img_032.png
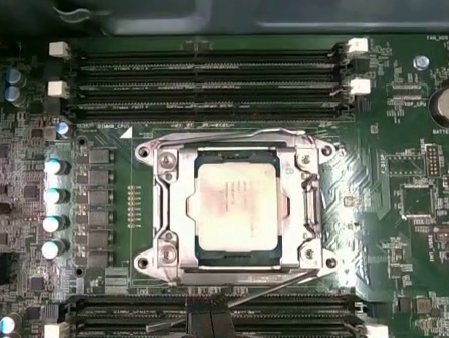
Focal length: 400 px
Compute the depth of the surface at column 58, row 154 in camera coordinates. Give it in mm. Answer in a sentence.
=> The range from the camera to the surface at column 58, row 154 is 198mm.
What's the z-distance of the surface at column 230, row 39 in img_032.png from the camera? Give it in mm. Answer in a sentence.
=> The camera sees the surface at column 230, row 39 in img_032.png at a depth of 211mm.
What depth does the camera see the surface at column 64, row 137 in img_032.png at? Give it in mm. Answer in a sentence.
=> Seen from the camera, the surface at column 64, row 137 in img_032.png lies at a depth of 199mm.
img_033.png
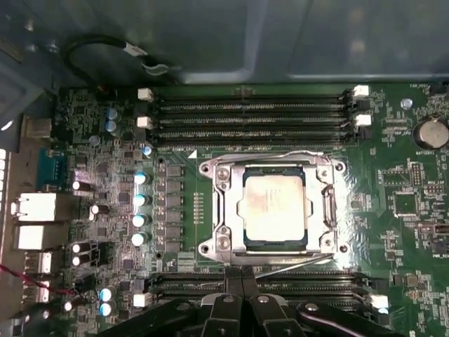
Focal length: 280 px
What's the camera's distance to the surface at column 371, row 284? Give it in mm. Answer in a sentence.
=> In camera coordinates, the surface at column 371, row 284 has a depth of 171mm.
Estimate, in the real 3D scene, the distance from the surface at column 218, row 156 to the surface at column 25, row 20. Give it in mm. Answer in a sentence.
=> From the surface at column 218, row 156 to the surface at column 25, row 20 it is 130mm.
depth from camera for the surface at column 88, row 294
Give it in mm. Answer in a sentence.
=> The image puts the surface at column 88, row 294 at a depth of 188mm.
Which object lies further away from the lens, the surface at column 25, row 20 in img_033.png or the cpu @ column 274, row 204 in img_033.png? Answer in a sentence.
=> Of the surface at column 25, row 20 in img_033.png and the cpu @ column 274, row 204 in img_033.png, the more distant from the viewpoint is the cpu @ column 274, row 204 in img_033.png.
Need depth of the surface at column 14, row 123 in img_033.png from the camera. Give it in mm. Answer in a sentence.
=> The surface at column 14, row 123 in img_033.png is at a depth of 170mm.
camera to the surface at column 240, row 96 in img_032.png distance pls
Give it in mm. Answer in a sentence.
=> From the lens, the surface at column 240, row 96 in img_032.png is about 207mm away.
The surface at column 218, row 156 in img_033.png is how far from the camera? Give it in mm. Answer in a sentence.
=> The surface at column 218, row 156 in img_033.png sits 199mm from the camera.
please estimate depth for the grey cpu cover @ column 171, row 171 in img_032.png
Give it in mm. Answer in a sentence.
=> The camera sees the grey cpu cover @ column 171, row 171 in img_032.png at a depth of 198mm.
